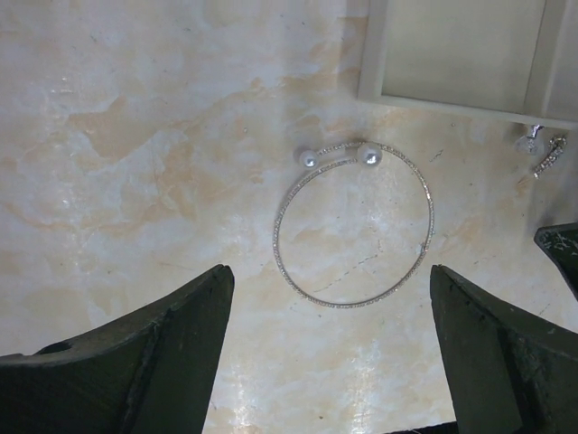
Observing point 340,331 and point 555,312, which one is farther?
point 555,312

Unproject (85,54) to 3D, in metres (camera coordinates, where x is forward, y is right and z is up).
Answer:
(0.202, -0.100, 0.080)

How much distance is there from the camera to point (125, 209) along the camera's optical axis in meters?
0.229

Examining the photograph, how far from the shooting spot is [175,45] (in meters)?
0.206

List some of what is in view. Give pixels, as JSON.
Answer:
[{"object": "big wire hoop", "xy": [431, 221]}]

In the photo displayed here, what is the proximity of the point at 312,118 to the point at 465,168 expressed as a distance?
10.9 cm

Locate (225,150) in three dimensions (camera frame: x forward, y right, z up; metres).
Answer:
(0.226, -0.035, 0.038)

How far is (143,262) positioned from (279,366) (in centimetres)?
11.8

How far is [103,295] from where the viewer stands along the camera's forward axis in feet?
0.797

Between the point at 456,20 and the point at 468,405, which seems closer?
the point at 468,405

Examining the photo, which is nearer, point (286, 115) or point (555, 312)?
point (286, 115)

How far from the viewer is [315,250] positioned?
0.253 metres

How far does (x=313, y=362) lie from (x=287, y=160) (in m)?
0.148

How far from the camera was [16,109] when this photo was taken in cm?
20.6

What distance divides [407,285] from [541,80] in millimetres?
161

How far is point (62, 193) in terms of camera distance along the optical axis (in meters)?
0.222

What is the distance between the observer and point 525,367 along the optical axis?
67 millimetres

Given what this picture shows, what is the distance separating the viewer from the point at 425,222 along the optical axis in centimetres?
25.8
